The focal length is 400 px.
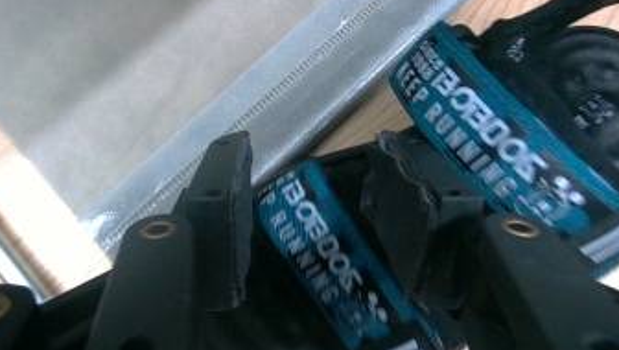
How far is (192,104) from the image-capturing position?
0.545ft

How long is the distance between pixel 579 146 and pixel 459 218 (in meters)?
0.063

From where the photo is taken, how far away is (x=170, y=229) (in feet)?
0.245

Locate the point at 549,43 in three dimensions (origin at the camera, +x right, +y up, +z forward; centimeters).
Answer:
(7.6, 4.2, 13.1)

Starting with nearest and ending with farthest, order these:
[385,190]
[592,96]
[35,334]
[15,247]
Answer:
[35,334] → [385,190] → [592,96] → [15,247]

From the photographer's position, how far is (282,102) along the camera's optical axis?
16.8 cm

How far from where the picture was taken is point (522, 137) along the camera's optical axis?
119 mm

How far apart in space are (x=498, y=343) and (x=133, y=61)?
6.53 inches

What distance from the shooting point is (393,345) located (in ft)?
0.331

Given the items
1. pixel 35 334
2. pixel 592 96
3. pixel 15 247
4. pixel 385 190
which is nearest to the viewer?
pixel 35 334

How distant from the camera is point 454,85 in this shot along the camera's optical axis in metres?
0.128

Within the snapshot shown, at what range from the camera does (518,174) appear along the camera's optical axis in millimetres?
107

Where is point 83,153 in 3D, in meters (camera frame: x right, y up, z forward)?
(-0.093, 0.009, 0.160)

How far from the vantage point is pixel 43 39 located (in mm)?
167

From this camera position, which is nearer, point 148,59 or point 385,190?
point 385,190

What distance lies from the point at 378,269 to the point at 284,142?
7.4cm

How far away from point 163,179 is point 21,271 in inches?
2.47

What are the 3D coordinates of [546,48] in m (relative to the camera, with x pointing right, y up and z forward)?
(0.075, 0.040, 0.131)

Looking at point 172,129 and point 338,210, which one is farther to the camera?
point 172,129

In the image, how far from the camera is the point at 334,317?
107 millimetres

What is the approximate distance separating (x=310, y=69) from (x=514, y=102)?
0.082m

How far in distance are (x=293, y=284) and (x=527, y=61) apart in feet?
0.326

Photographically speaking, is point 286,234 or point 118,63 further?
point 118,63
